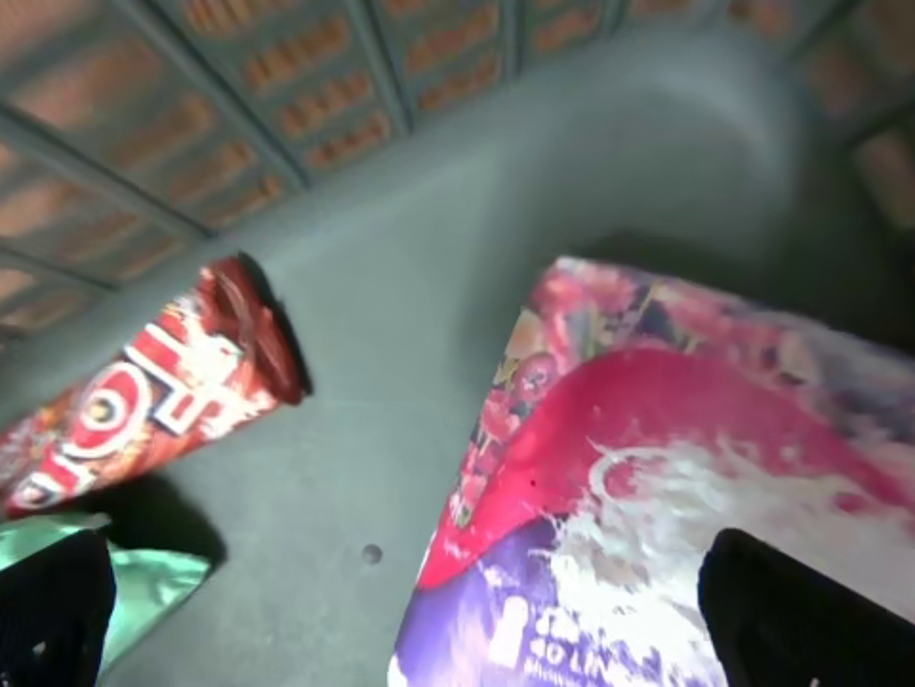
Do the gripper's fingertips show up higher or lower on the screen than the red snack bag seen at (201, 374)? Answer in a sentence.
In the frame, the gripper's fingertips appear lower than the red snack bag seen at (201, 374).

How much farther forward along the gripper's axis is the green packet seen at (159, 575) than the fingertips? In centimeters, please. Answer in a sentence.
The axial distance from the jaws to the green packet seen at (159, 575) is 7.0 centimeters.

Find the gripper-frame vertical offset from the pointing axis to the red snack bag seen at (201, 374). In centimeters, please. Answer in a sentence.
The up/down offset of the red snack bag seen at (201, 374) from the tool axis, in the end effector's frame, is 2.1 centimeters down.

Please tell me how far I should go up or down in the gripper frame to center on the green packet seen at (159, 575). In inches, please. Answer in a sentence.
The gripper's vertical error to the green packet seen at (159, 575), expressed in its own frame, is 3.0 inches down.

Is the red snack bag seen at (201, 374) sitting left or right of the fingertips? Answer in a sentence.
Relative to the gripper, the red snack bag seen at (201, 374) is on the left.

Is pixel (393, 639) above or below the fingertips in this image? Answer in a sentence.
Pixel (393, 639) appears below the fingertips in the image.

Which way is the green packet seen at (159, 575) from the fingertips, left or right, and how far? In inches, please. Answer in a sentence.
The side offset from the fingertips to the green packet seen at (159, 575) works out to 3.0 inches to the left.

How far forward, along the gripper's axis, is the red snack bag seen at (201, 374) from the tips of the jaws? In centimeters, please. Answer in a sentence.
The gripper's remaining advance to be level with the red snack bag seen at (201, 374) is 9.8 centimeters.

